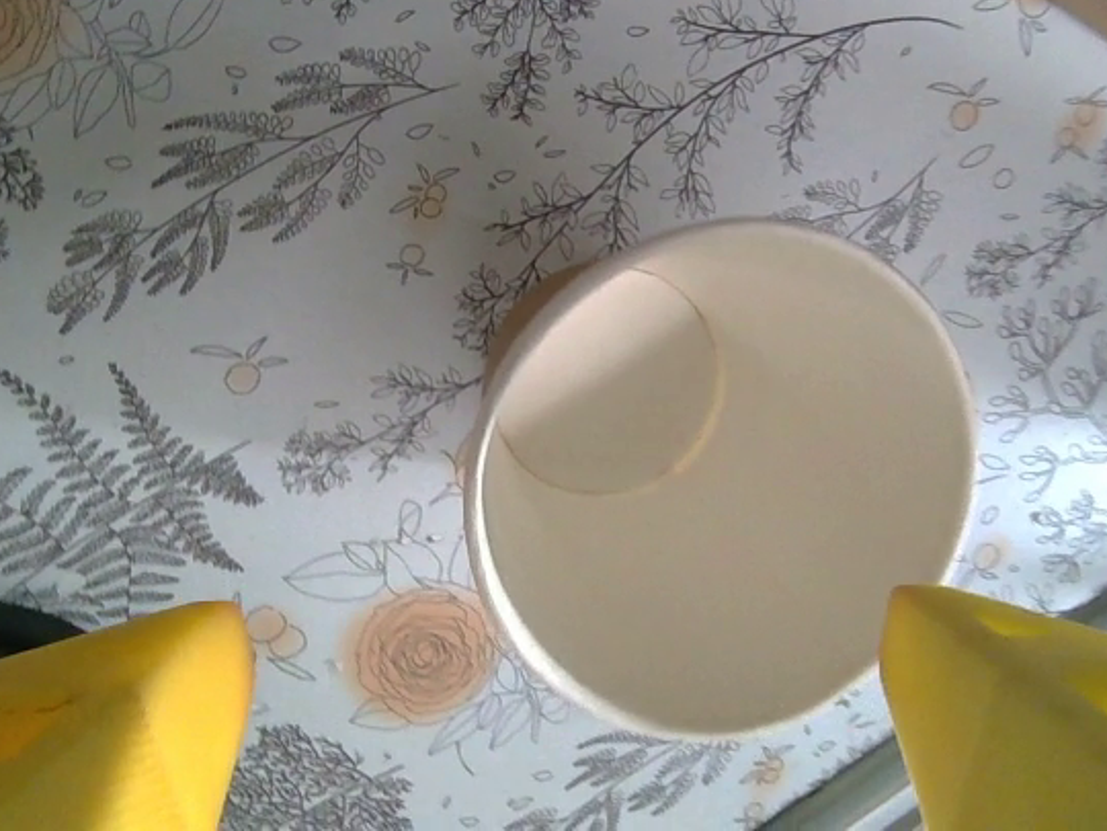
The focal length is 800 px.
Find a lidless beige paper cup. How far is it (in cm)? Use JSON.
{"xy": [722, 442], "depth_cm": 21.1}
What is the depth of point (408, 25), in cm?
19.4
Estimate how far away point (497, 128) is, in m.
0.202
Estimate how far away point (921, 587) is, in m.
0.088
